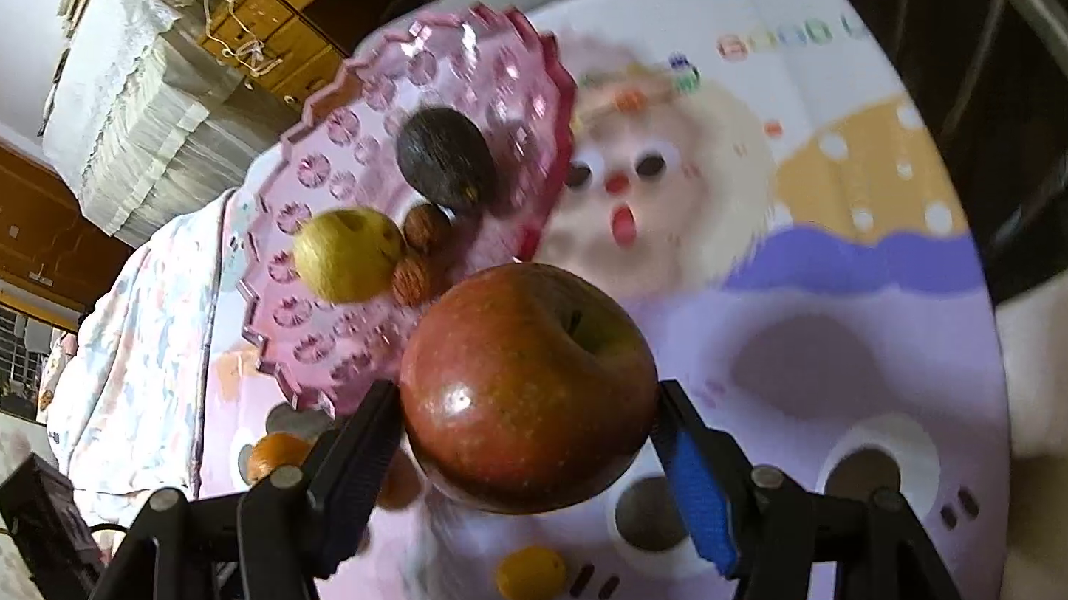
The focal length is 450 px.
After a horizontal flip of this frame, like a selfie preview, where would the yellow pear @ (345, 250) appear: left or right?
a. right
b. left
Answer: a. right
To slide the yellow pear away from the red apple, which way do I push it, left or right, from the camera's view?
a. right
b. left
Answer: b. left
If a person described the small orange fruit @ (275, 450) as being to the left of the dark avocado here, did they get it right?
a. no
b. yes
Answer: b. yes
Does dragging the small orange fruit @ (275, 450) rightward take it away from the middle of the image?
a. no
b. yes
Answer: a. no
If a cord tied at the lens exactly reached the small orange fruit @ (275, 450), would it be too short for the red apple?
a. no
b. yes
Answer: a. no
If an editor dragged the two together until they overlapped, respecting occlusion by depth, which of the yellow pear or the red apple would get covered?
a. the yellow pear
b. the red apple
Answer: a. the yellow pear
